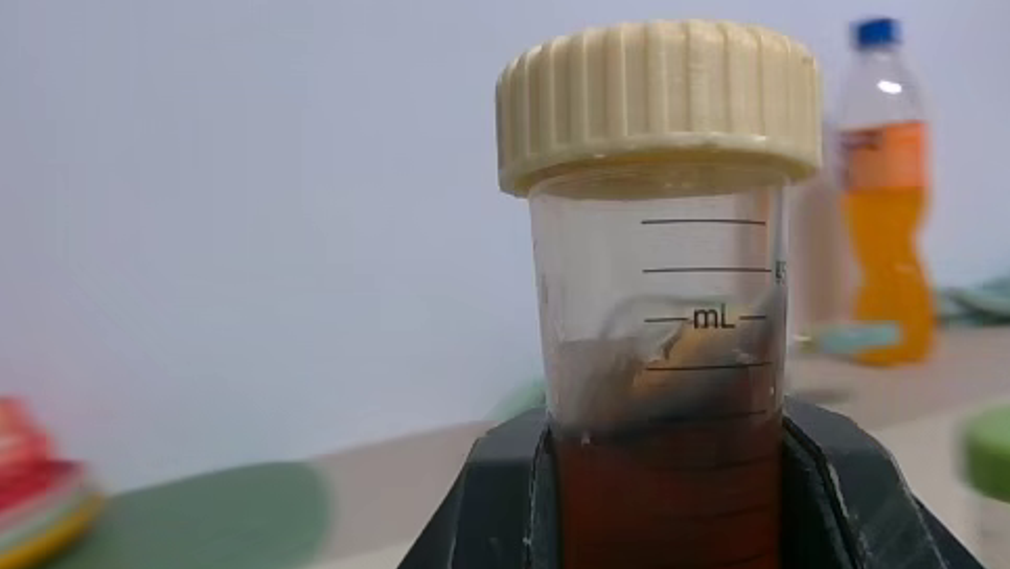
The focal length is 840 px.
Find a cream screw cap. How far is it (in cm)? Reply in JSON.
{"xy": [634, 90], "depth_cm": 7.1}
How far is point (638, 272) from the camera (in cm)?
7.7
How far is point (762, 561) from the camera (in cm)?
8.1
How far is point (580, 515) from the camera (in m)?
0.08
